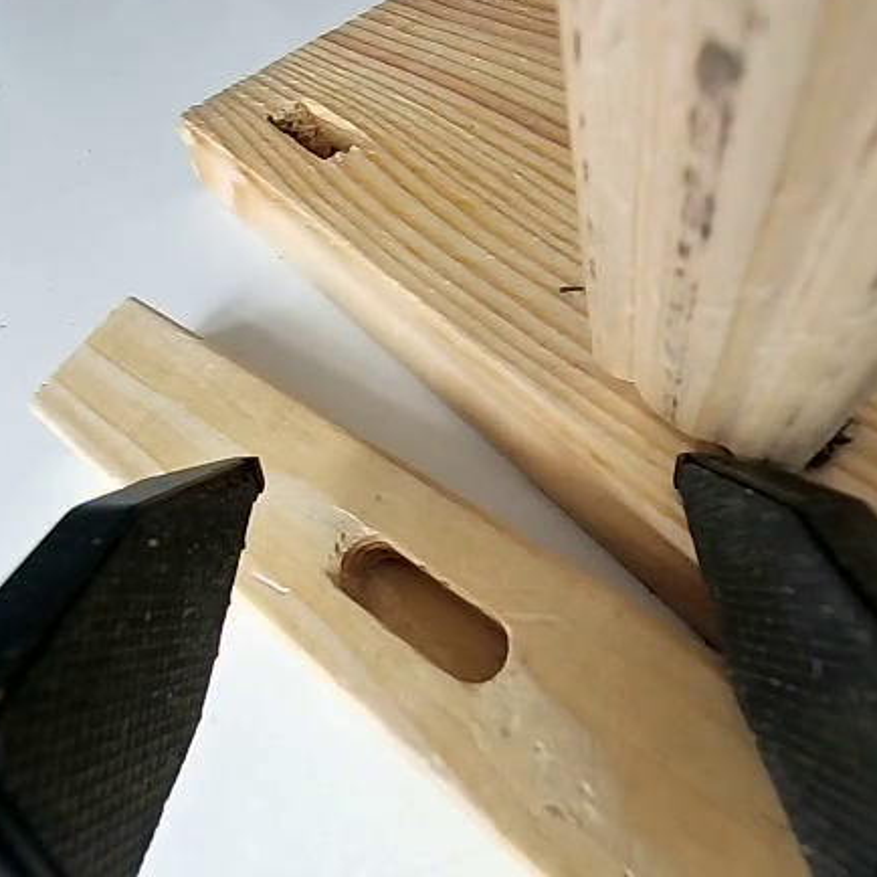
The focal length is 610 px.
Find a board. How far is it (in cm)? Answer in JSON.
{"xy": [585, 724], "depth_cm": 9.0}
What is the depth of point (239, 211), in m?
0.197
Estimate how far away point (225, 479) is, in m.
0.089
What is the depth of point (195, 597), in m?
0.079
